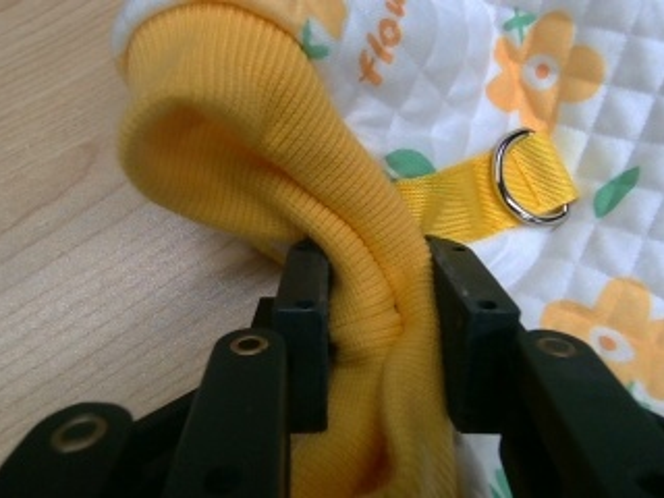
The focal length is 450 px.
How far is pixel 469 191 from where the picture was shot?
10.8cm

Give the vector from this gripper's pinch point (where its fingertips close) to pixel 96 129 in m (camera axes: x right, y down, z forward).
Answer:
(-0.072, -0.039, 0.005)

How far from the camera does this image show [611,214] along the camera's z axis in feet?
0.369

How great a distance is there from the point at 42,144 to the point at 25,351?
53 mm

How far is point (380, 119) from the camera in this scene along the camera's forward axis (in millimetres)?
101

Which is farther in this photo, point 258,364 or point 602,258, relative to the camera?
point 602,258

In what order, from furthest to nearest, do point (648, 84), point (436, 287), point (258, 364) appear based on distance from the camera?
1. point (648, 84)
2. point (436, 287)
3. point (258, 364)

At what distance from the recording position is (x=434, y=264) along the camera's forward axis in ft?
0.281

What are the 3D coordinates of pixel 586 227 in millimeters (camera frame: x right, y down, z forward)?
(64, -5, 113)

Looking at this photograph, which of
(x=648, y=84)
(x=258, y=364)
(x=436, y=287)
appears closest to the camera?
(x=258, y=364)

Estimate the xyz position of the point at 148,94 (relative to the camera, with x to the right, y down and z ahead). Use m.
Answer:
(-0.028, -0.023, 0.068)

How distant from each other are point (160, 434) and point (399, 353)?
0.133 feet

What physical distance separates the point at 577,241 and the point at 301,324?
0.262ft

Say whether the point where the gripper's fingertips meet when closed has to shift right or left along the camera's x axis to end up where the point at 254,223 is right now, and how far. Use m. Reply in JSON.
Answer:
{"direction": "left", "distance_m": 0.025}

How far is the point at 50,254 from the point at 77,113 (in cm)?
3.9

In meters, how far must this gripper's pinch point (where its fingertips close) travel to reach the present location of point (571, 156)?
0.061

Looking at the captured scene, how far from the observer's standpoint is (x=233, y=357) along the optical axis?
0.064 meters

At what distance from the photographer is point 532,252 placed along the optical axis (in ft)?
0.367

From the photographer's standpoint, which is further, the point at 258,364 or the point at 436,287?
the point at 436,287

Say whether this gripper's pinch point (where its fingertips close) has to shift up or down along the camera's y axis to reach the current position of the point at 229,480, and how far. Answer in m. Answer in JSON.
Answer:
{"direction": "down", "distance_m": 0.017}

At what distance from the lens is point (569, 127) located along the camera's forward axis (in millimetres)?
114

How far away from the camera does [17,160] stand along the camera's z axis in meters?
0.114

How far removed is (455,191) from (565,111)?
0.037 m

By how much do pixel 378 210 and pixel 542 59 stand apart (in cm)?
6.8

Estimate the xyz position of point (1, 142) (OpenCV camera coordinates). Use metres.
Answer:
(-0.085, -0.027, 0.115)

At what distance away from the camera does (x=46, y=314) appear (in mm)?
104
